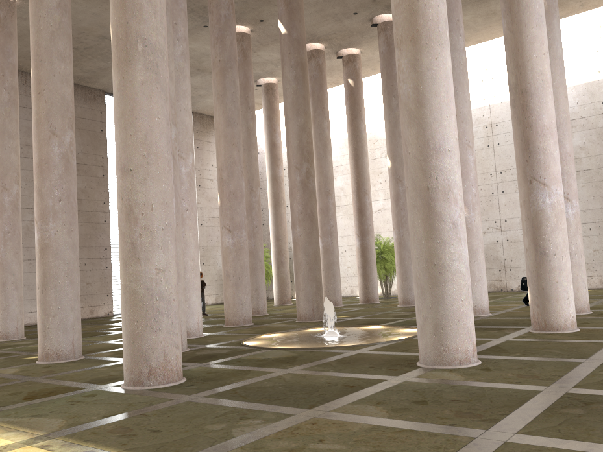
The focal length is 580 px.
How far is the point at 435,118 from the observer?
8.01m

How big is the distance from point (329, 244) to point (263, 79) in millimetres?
9309

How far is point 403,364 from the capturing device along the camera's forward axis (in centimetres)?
830

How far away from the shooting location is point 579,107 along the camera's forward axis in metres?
23.0

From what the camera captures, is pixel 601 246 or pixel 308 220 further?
pixel 601 246

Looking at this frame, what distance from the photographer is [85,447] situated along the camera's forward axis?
5079 mm

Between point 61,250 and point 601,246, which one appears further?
point 601,246

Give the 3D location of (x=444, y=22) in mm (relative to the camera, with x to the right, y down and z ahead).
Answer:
(2064, -2932, 8255)

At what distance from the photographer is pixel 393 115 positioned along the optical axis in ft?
67.4

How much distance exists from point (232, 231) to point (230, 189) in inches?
49.2

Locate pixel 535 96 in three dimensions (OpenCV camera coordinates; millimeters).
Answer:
(4444, -2469, 10904)

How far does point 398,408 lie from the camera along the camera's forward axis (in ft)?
18.8

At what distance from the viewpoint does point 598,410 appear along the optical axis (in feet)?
17.0

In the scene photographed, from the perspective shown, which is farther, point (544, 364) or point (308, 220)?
point (308, 220)

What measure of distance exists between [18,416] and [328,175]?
17.2 metres

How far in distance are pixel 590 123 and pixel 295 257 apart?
46.2 feet

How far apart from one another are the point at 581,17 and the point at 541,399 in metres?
22.2

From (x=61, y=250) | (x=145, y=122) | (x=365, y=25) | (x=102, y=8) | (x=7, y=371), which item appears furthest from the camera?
(x=365, y=25)

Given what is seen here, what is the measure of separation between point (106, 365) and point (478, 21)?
18.6 meters

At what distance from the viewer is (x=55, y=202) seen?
11.3 meters

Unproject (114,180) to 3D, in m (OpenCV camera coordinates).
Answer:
(-8.86, -2.15, 27.35)

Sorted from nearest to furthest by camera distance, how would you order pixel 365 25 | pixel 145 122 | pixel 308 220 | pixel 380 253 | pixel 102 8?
1. pixel 145 122
2. pixel 308 220
3. pixel 102 8
4. pixel 365 25
5. pixel 380 253

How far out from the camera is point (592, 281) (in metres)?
22.6
